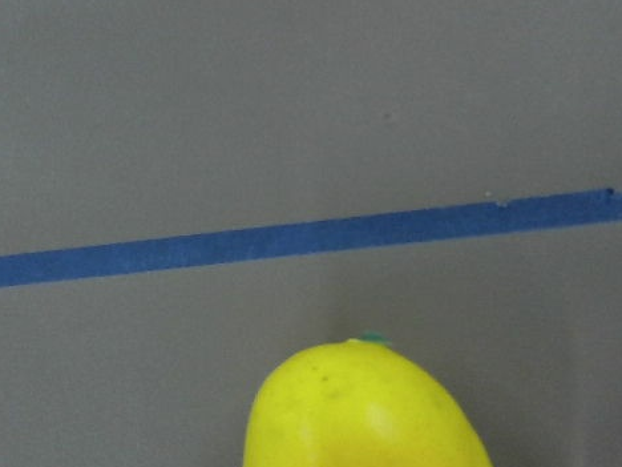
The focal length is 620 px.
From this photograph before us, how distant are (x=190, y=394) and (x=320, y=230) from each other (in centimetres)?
6.4

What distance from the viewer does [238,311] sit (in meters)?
0.187

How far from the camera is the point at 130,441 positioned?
18.7cm

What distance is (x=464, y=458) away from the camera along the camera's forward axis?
0.140 m

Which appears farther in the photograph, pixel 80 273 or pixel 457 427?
pixel 80 273

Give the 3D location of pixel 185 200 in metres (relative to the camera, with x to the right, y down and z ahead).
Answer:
(-0.039, -0.010, 0.190)

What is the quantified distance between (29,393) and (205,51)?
0.121 meters

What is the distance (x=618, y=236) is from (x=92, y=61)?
16.7cm

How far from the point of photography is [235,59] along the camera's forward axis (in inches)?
7.52

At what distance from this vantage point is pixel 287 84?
18.9 cm

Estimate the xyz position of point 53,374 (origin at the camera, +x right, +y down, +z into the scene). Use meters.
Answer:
(-0.081, 0.044, 0.190)

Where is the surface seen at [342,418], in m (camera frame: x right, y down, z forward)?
(0.007, 0.041, 0.137)

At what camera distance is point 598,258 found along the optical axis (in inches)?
7.09

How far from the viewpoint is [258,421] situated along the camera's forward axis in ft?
0.489

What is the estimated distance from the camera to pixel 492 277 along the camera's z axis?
182 millimetres

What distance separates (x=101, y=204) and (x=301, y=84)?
7.2cm

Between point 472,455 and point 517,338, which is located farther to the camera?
point 517,338

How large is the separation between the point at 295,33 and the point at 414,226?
0.225 feet

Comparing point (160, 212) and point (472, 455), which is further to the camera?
point (160, 212)

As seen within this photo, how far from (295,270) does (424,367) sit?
0.048 metres

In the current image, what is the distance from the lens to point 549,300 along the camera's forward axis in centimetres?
18.0
